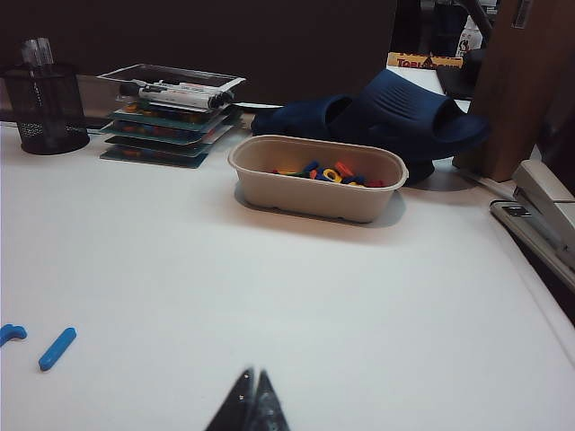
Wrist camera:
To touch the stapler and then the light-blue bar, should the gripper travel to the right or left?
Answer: left
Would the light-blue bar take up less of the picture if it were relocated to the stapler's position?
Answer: yes
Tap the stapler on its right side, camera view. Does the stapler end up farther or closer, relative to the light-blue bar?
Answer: closer
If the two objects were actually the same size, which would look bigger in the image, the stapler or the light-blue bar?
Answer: the light-blue bar
